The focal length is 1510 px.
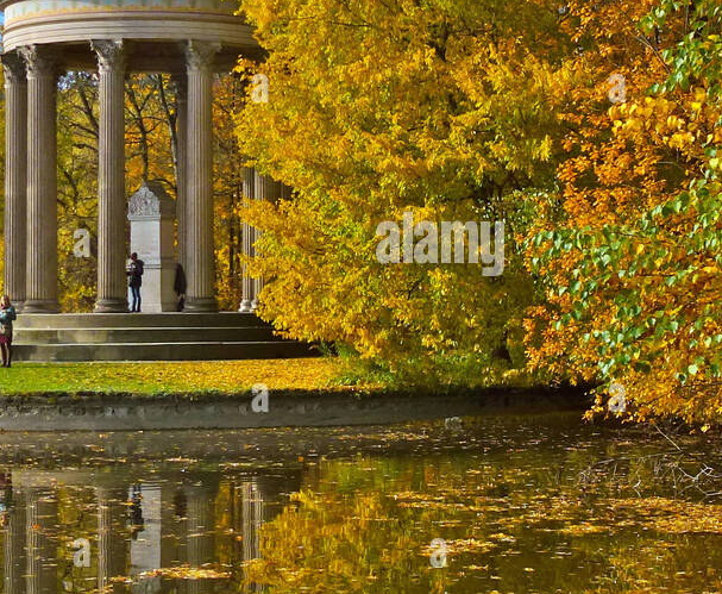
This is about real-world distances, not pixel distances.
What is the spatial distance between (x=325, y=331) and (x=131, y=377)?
17.1 ft

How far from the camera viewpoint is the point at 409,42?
24827 mm

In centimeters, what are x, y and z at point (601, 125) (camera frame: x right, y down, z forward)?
(318, -227, 1991)

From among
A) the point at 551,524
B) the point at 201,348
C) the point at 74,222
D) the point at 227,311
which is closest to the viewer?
the point at 551,524

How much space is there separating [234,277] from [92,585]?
3766 cm

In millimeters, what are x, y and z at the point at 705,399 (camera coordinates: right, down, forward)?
(3871, 1148, 16803)

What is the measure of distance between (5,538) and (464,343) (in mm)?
11479

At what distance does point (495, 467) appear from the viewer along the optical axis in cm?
1957

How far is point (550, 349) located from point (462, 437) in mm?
4198

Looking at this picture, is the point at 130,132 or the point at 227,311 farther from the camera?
the point at 130,132

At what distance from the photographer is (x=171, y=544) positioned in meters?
14.0

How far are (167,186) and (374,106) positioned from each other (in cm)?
2392

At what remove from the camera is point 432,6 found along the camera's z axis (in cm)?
2428

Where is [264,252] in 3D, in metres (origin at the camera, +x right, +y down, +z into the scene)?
(-1.73, -0.79, 27.36)

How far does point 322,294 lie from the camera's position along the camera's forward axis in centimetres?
2638

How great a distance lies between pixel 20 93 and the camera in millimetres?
41516

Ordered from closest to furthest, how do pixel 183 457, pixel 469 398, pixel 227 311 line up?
pixel 183 457 → pixel 469 398 → pixel 227 311

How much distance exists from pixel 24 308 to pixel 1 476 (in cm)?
2028

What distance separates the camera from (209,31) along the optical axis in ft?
127

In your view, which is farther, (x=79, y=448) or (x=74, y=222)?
(x=74, y=222)

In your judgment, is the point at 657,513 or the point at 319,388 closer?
the point at 657,513

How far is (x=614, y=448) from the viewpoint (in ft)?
71.0

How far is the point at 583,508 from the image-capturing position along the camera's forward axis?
15.7 m
